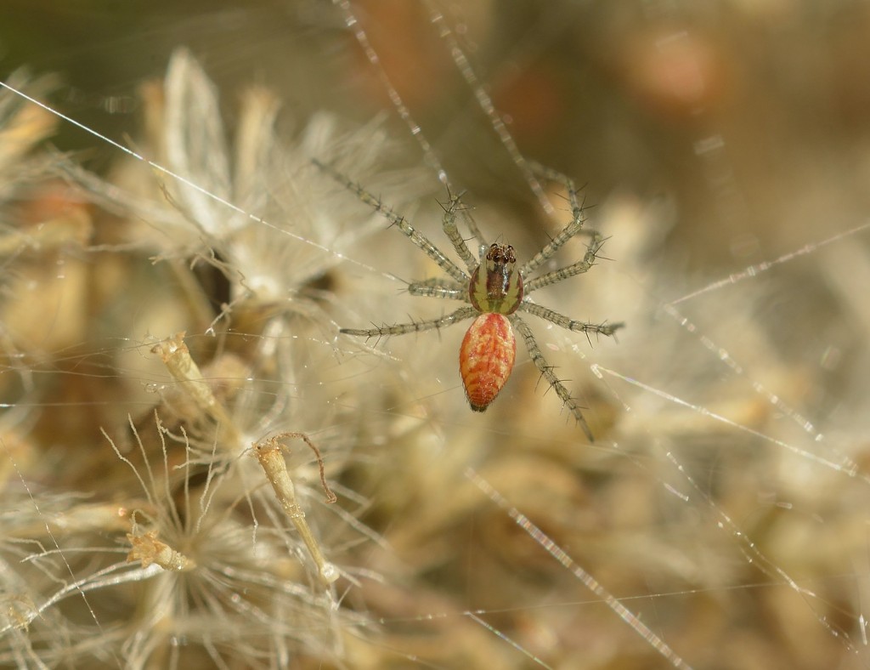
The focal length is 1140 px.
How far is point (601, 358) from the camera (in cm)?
3.7
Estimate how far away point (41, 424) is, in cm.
3.1
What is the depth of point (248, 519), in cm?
3.1
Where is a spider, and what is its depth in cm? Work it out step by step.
Location: (492, 296)
Endpoints: (317, 160), (590, 432)
Size in the image = sqrt((590 - 317)**2 + (432 - 160)**2) = 385 px
Actual size ~ 1.2 cm
Distance = focal length * actual size / size in the image = 1140 * 1.2 / 385 = 3.6 cm
